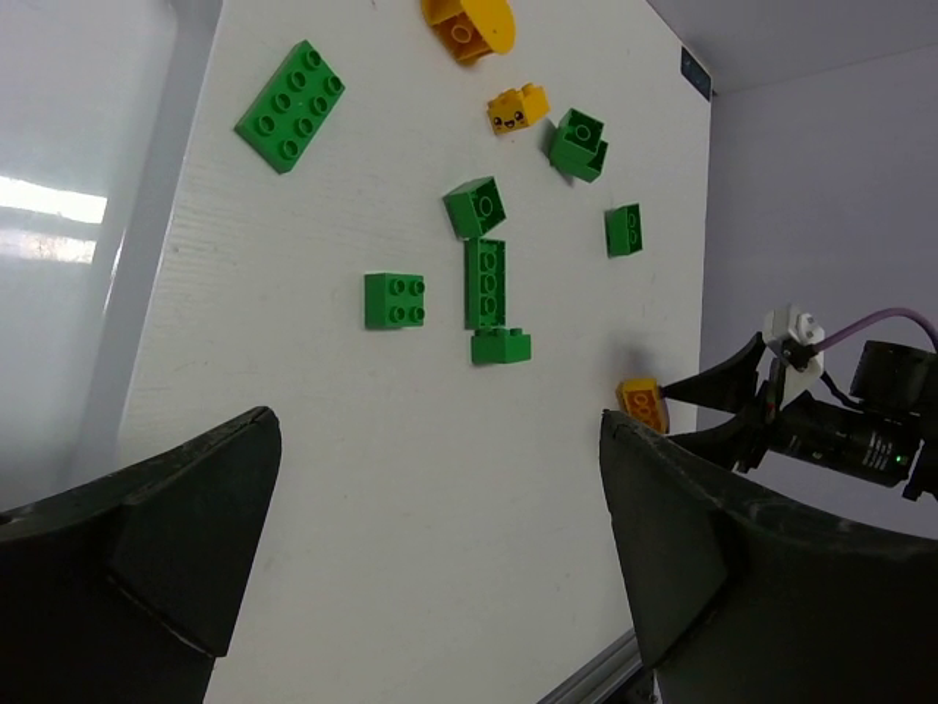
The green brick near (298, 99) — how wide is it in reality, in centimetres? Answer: 3.3 cm
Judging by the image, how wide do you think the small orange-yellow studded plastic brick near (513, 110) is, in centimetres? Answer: 2.7 cm
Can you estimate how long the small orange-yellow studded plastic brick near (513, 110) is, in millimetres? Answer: 44 mm
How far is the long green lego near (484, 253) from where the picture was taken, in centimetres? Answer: 41.6 cm
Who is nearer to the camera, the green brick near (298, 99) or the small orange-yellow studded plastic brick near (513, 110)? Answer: the green brick
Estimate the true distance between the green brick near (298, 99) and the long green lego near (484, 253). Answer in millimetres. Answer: 168 mm
